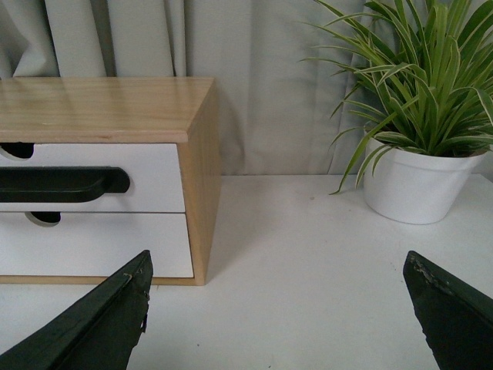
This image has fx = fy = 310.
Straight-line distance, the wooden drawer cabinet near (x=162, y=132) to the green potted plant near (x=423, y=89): 34.8 centimetres.
